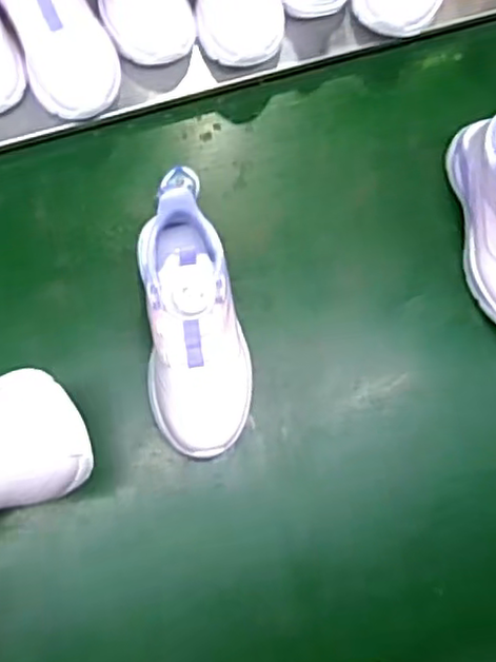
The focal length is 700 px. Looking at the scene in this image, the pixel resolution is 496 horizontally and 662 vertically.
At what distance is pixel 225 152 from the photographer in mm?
690

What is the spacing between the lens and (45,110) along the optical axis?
0.65 m

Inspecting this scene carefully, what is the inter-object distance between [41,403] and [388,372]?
33.6 centimetres

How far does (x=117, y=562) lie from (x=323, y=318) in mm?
281

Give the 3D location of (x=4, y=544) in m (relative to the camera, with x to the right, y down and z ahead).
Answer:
(-0.207, 0.175, 0.595)

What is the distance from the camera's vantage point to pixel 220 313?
1.921 feet

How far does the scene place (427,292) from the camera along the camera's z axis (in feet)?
2.27

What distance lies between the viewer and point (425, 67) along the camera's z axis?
0.74 metres

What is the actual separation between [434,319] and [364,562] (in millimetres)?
226

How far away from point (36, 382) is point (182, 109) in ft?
1.19

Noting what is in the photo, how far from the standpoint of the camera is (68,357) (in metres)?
0.63

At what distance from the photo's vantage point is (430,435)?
2.130 ft

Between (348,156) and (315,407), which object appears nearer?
(315,407)

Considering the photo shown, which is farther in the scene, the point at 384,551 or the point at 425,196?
the point at 425,196

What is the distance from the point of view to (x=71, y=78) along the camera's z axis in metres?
0.62

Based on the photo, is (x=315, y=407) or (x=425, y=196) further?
(x=425, y=196)

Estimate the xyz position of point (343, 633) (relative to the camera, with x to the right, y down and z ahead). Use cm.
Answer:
(7.3, 23.8, 60.8)

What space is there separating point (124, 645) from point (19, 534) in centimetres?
12.3

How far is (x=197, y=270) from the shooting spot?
552 millimetres

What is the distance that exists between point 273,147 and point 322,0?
0.517 ft

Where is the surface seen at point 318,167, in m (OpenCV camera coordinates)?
(0.069, -0.170, 0.705)
